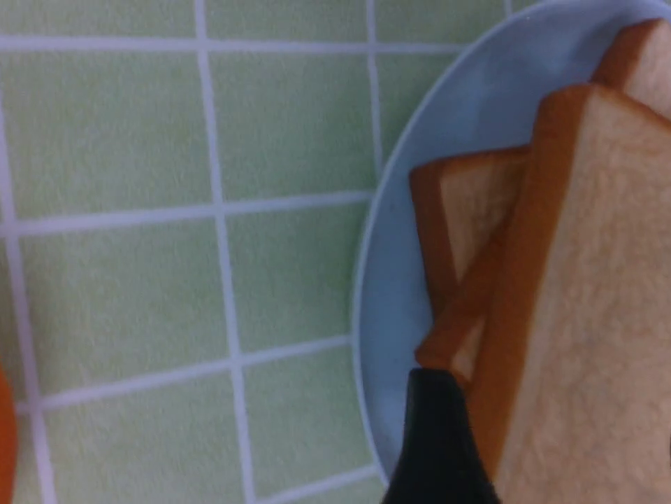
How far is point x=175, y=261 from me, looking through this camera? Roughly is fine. 16 centimetres
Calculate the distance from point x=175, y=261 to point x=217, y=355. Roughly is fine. 3 centimetres
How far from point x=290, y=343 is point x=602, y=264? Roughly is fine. 8 centimetres
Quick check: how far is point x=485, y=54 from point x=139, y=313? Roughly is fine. 12 centimetres
